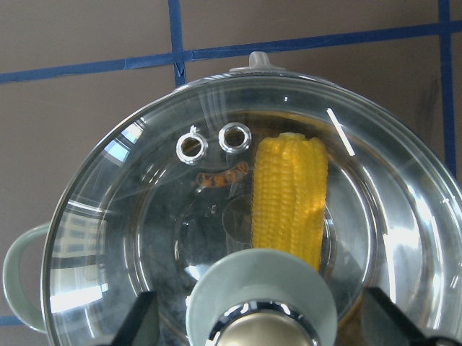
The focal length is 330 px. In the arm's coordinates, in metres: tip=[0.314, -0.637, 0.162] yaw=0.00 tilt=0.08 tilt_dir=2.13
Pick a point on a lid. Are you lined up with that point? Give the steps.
Lid: at (156, 205)
Going straight down, the gripper lands at: (258, 296)
Gap right in the picture ≈ -0.073 m
Gap up in the picture ≈ 0.033 m
Picture right, in the arm's axes = (cos(yaw), sin(yaw)) = (cos(0.00), sin(0.00)) = (1.000, 0.000)
Picture up, in the arm's axes = (-sin(yaw), cos(yaw)) = (0.000, 1.000)
Move = gap right · picture right + gap up · picture up = -0.073 · (1.000, 0.000) + 0.033 · (0.000, 1.000) = (-0.073, 0.033) m
Target = tip + move = (0.314, -0.637) + (-0.073, 0.033) = (0.241, -0.604) m
Length of the move = √((-0.073)² + 0.033²) = 0.080 m
Lined up (within 0.02 m)? 0.080 ≥ 0.02, so no
